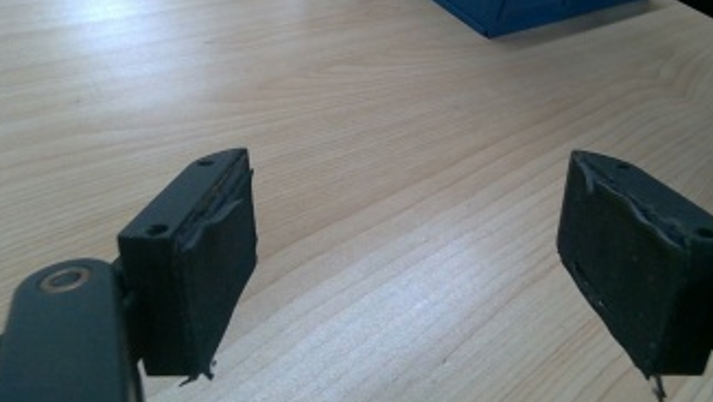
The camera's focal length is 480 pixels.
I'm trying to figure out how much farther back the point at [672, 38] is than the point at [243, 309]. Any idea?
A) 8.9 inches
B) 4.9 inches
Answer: A
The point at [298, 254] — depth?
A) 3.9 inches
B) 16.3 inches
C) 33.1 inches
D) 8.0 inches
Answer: D
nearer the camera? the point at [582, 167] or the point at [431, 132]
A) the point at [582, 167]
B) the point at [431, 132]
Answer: A
